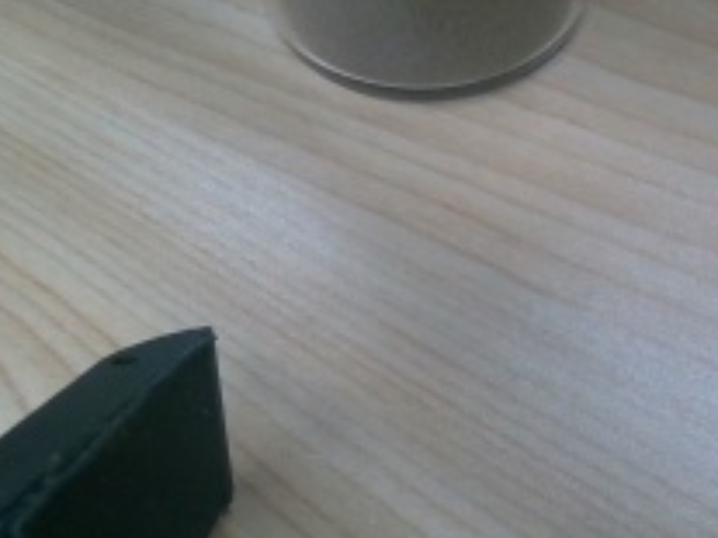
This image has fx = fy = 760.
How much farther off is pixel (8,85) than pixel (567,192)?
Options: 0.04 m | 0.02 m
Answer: 0.04 m
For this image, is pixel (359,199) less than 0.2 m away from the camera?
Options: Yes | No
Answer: Yes
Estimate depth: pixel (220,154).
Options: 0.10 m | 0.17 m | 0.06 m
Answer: 0.17 m
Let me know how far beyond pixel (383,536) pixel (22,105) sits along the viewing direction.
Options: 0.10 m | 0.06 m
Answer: 0.06 m
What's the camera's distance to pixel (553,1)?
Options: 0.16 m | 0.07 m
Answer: 0.16 m
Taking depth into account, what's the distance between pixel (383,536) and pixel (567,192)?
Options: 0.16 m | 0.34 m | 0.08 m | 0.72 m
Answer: 0.08 m
